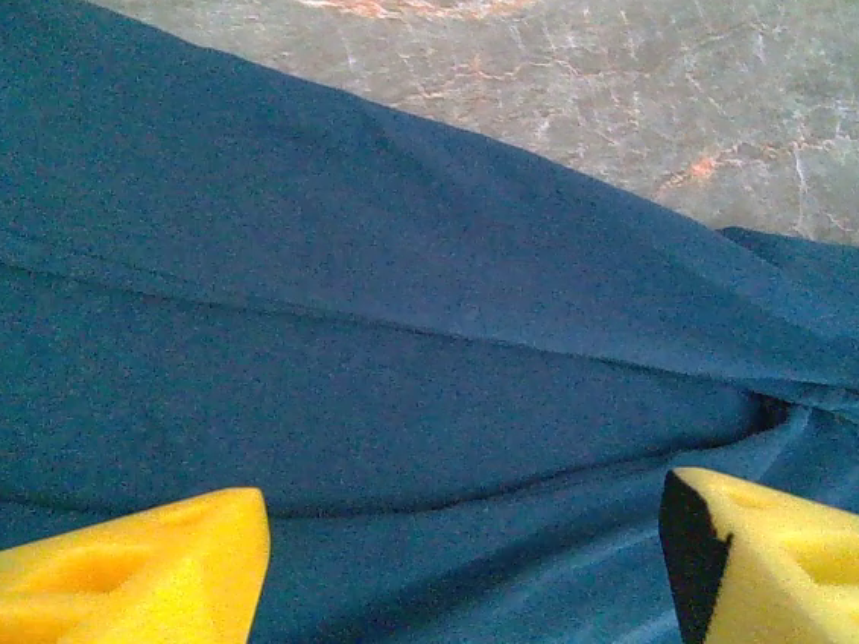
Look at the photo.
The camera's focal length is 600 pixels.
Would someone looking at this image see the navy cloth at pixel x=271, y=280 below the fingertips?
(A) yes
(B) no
(B) no
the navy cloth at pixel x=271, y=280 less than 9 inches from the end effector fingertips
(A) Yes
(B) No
(A) Yes
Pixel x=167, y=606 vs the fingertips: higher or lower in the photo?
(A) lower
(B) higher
(A) lower
